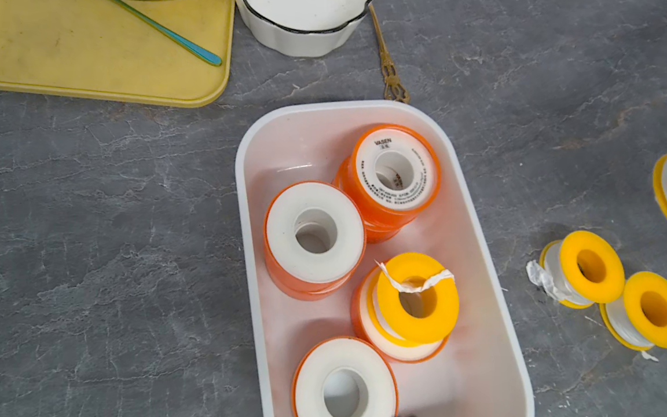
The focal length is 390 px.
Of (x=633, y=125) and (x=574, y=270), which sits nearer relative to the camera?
(x=574, y=270)

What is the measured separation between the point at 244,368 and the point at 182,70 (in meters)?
0.249

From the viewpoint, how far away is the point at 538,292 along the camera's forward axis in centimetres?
35.0

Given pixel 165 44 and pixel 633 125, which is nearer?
pixel 165 44

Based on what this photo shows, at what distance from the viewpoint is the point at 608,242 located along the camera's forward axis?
0.384 meters

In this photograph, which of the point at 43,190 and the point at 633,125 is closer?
the point at 43,190

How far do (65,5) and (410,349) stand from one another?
1.346 ft

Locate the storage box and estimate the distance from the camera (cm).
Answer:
(466, 392), 29.2 cm

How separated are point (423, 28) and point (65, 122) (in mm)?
364

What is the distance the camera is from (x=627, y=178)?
0.418 meters

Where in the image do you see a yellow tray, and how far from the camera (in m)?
(88, 43), 0.337 m

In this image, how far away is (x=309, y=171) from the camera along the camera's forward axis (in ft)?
1.105

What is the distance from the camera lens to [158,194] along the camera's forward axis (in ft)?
1.005

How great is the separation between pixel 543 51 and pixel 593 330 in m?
0.286

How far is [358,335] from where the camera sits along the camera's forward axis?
0.969 ft

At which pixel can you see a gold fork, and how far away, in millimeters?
(383, 43), 409 millimeters

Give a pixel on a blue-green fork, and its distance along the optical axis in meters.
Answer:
(147, 21), 0.355 meters

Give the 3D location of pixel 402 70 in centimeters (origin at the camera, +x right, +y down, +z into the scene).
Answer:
(6.8, -13.2, 40.8)

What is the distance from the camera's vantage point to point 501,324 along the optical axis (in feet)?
0.859

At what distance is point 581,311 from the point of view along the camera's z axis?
0.352 metres

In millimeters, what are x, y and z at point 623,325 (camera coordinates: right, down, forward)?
(235, 90, 337)
